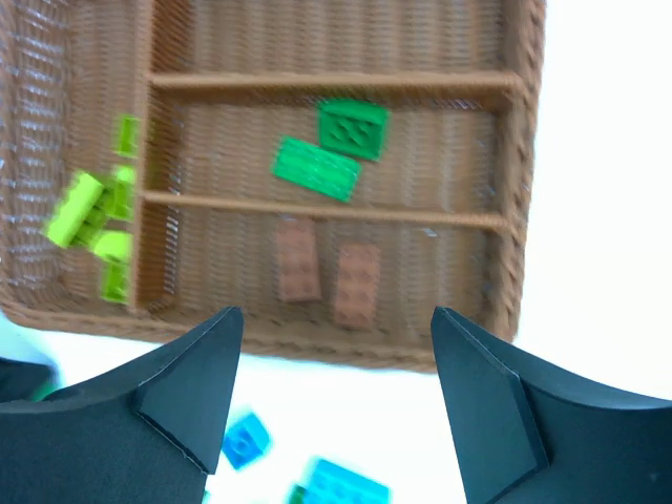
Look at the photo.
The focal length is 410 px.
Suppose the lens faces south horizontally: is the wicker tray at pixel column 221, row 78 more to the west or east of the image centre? east
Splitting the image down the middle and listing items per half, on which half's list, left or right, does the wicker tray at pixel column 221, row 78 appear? left
